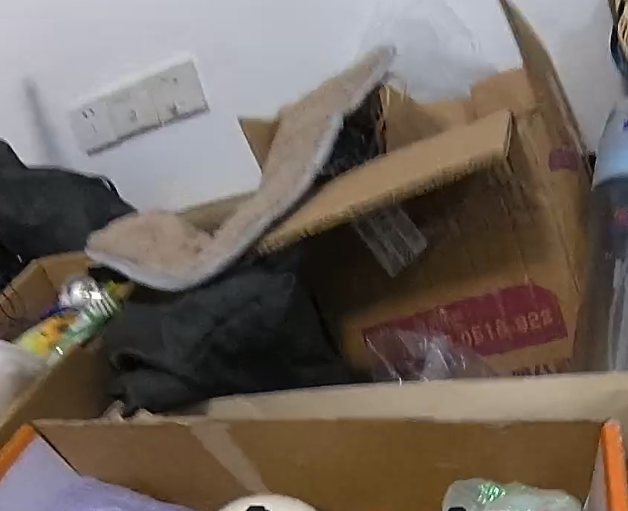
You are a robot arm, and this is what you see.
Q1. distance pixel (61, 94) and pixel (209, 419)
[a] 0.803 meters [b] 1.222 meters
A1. a

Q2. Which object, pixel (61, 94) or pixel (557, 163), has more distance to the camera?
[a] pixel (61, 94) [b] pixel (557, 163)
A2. a

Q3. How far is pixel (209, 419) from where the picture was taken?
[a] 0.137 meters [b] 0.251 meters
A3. b

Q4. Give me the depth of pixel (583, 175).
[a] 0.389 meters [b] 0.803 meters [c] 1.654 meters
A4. a

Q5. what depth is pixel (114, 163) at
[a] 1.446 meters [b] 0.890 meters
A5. b

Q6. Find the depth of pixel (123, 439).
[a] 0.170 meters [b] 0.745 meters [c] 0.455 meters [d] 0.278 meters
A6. d

